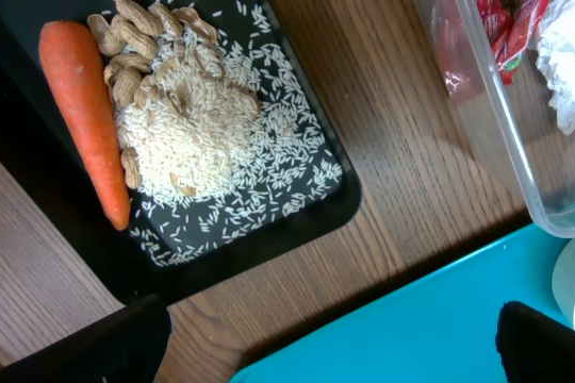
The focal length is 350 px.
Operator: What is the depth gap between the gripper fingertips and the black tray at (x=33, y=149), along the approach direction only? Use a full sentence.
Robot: The approach depth from the fingertips to the black tray is about 14.2 centimetres.
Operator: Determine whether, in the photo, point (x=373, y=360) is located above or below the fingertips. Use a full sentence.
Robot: Point (x=373, y=360) appears below the fingertips in the photo.
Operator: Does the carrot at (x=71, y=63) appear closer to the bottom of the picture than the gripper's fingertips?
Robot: No.
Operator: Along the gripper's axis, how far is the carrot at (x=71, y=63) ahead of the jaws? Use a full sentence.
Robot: The gripper's remaining advance to be level with the carrot is 14.0 centimetres.
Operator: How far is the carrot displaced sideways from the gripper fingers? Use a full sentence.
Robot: To line the gripper up with the carrot, it needs to move 15.2 centimetres left.
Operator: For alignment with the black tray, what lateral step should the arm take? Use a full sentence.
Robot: The left/right displacement of the black tray relative to the tool tip is 19.7 centimetres left.
